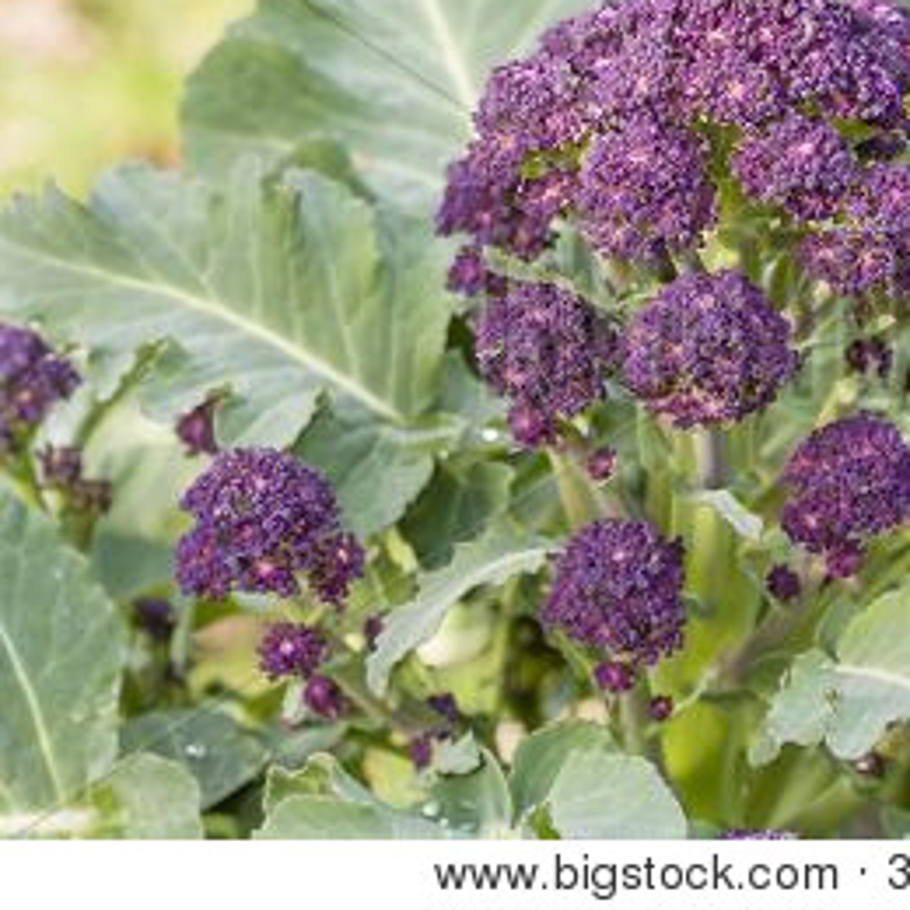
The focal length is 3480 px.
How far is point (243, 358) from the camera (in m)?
0.84
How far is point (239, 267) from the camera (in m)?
0.86
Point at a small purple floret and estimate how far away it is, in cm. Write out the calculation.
Position in the image: (264, 530)
Edges: (183, 509), (362, 554)
Apparent size = sqrt((362 - 183)**2 + (554 - 509)**2) = 185 px
Actual size ~ 4.0 cm
Depth = focal length * actual size / apparent size = 3480 * 4.0 / 185 = 75.2 cm
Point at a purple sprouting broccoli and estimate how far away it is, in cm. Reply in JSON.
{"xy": [687, 113], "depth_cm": 73.7}
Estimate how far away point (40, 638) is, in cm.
82.1
